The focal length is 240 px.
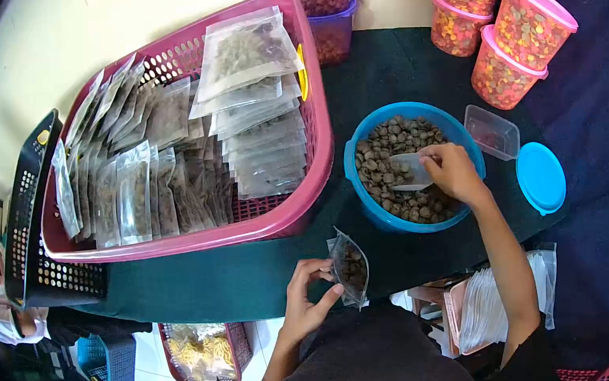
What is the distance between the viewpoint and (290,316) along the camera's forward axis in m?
0.29

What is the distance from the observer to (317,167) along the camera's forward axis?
0.647ft

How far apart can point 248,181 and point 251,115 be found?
0.567 ft

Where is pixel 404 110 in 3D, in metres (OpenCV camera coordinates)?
(0.162, -0.133, 0.363)

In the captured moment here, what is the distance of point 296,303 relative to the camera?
29.2 cm

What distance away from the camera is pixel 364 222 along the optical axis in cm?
55.4

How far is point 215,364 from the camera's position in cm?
83.2

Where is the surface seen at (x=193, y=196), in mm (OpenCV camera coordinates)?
(-205, 11, 418)

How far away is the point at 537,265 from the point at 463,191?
510mm

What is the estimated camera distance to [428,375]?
0.23 metres

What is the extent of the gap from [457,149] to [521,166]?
36.7 centimetres

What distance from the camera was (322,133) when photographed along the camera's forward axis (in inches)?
8.09

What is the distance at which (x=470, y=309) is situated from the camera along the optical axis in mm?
466

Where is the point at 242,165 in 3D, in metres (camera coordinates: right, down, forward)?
(-0.107, -0.042, 0.410)

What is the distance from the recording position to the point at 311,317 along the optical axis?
28.3 centimetres
